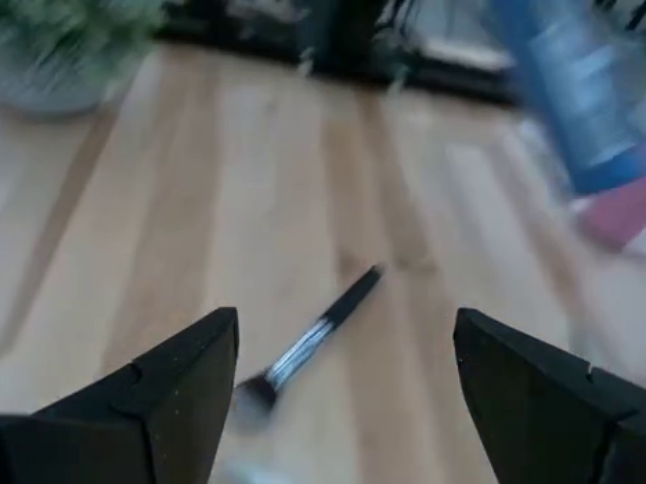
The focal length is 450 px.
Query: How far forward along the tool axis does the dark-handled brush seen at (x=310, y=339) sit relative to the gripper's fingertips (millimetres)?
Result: 130 mm
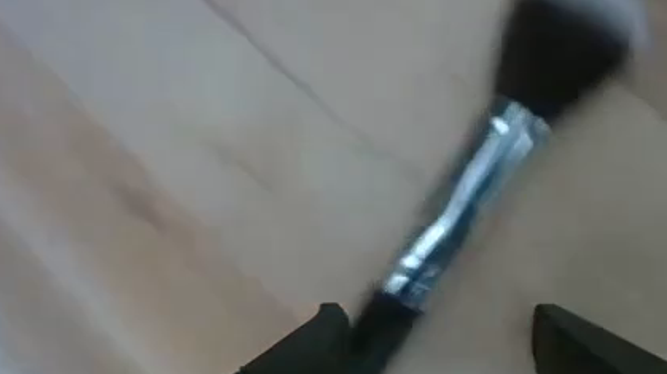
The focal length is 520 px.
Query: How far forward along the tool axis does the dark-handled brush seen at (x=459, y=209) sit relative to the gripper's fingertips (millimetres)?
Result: 15 mm
